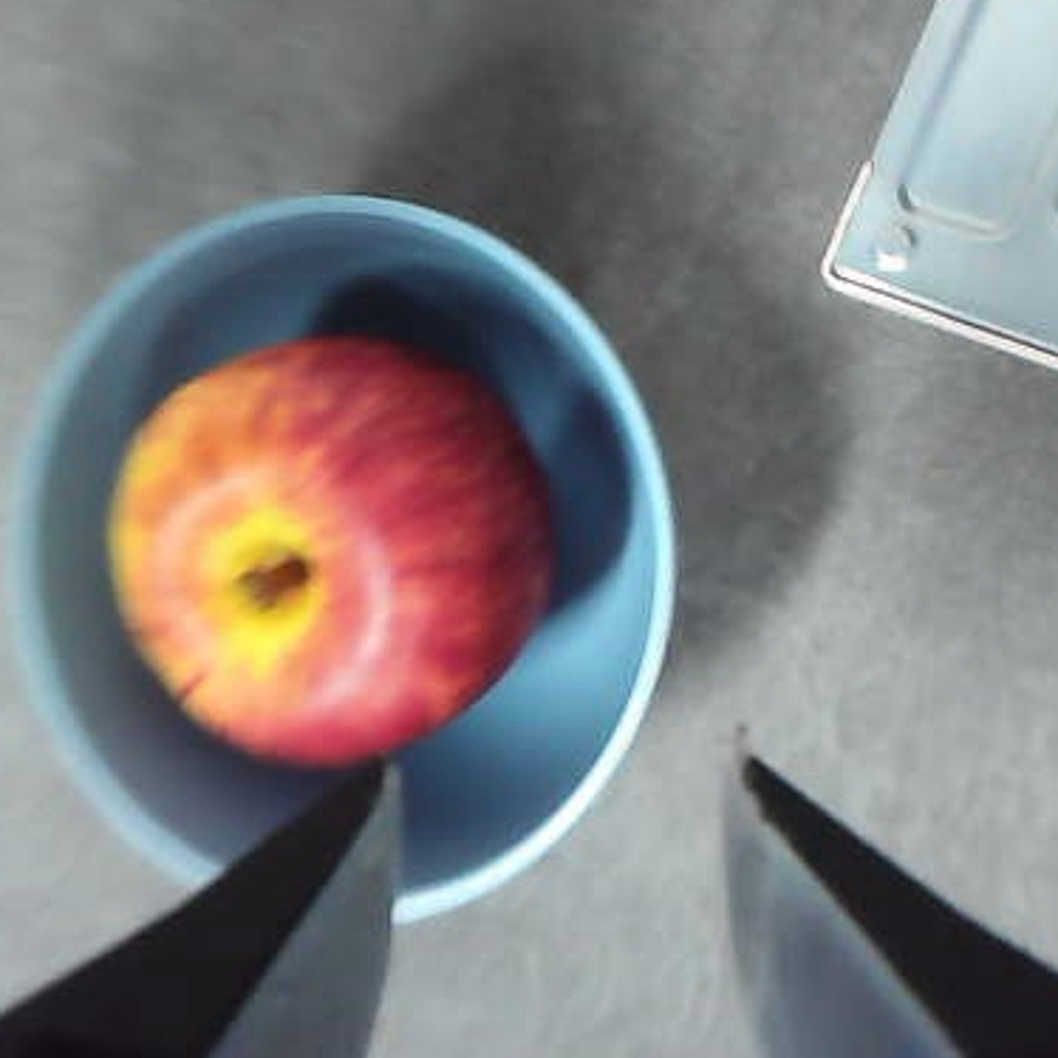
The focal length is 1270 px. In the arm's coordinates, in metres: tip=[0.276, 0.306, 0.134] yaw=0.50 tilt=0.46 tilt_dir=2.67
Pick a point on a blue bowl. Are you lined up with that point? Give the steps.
Blue bowl: at (507, 773)
Going straight down, the gripper lands at: (734, 679)
Error right in the picture ≈ -0.038 m
Error up in the picture ≈ -0.016 m
Picture right, in the arm's axes = (cos(yaw), sin(yaw)) = (cos(0.50), sin(0.50)) = (0.878, 0.479)
Picture up, in the arm's axes = (-sin(yaw), cos(yaw)) = (-0.479, 0.878)
Move = error right × picture right + error up × picture up = -0.038 × (0.878, 0.479) + (-0.016) × (-0.479, 0.878) = (-0.026, -0.032) m
Goal = tip + move = (0.276, 0.306) + (-0.026, -0.032) = (0.250, 0.274) m
Distance to move = √((-0.026)² + (-0.032)²) = 0.041 m
Lined up (within 0.02 m)? 0.041 ≥ 0.02, so no
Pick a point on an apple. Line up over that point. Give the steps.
Apple: at (332, 544)
Going straight down, the gripper lands at: (734, 679)
Error right in the picture ≈ -0.054 m
Error up in the picture ≈ 0.026 m
Picture right, in the arm's axes = (cos(yaw), sin(yaw)) = (cos(0.50), sin(0.50)) = (0.878, 0.479)
Picture up, in the arm's axes = (-sin(yaw), cos(yaw)) = (-0.479, 0.878)
Move = error right × picture right + error up × picture up = -0.054 × (0.878, 0.479) + 0.026 × (-0.479, 0.878) = (-0.060, -0.003) m
Goal = tip + move = (0.276, 0.306) + (-0.060, -0.003) = (0.216, 0.303) m
Distance to move = √((-0.060)² + (-0.003)²) = 0.060 m
Lined up before moving (within 0.02 m)? 0.060 ≥ 0.02, so no
